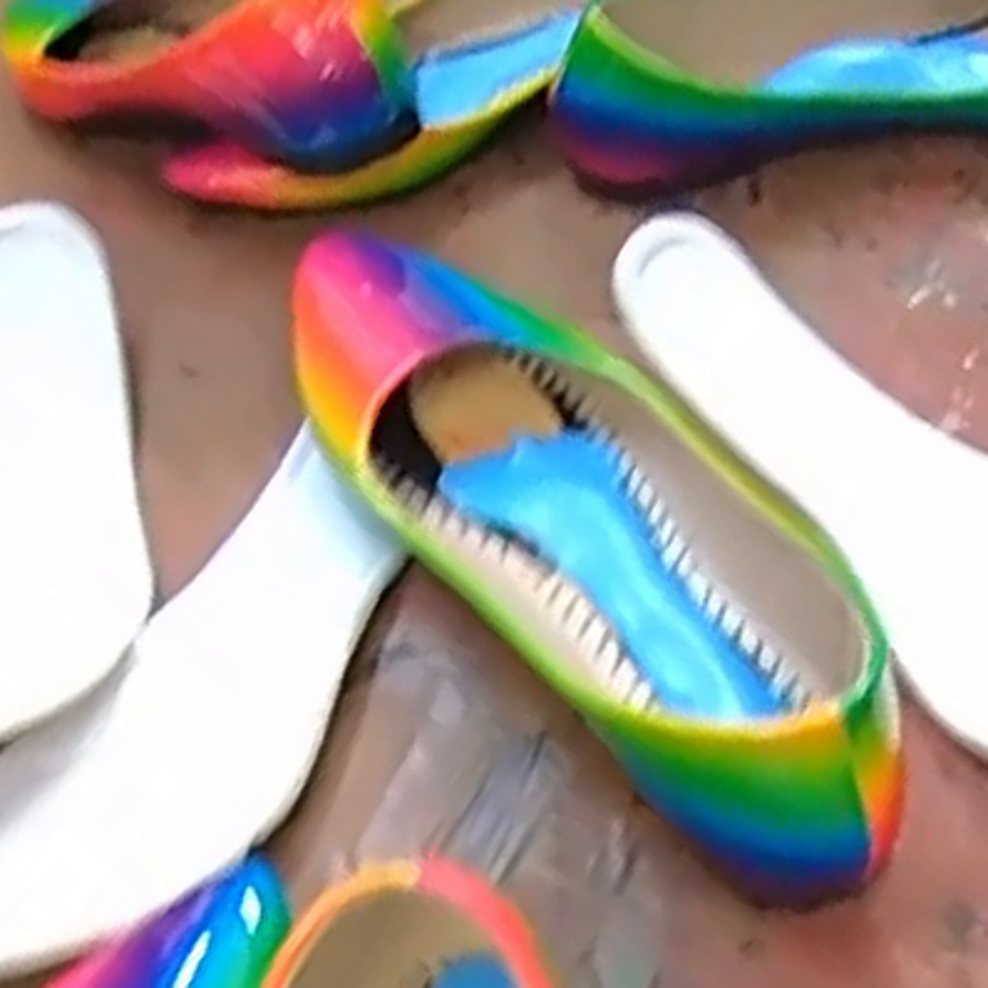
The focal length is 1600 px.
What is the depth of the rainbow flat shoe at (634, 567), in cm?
43.4
